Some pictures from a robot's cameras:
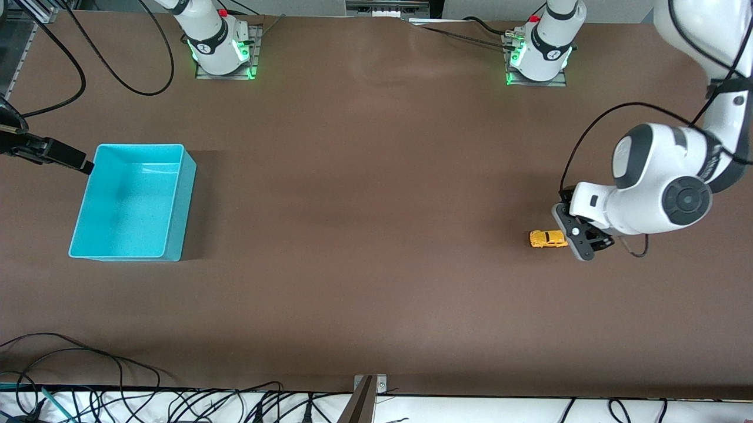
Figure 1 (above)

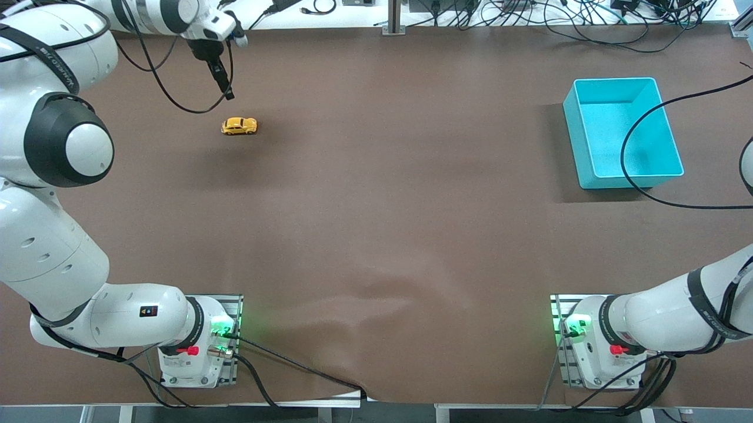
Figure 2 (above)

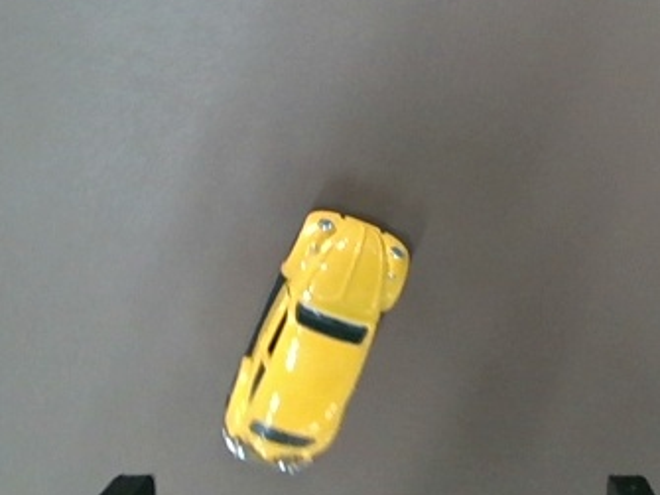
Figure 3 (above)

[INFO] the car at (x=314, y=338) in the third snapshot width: 47 mm.
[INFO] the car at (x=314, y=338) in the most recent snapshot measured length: 110 mm.
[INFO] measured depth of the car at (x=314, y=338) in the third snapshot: 298 mm.
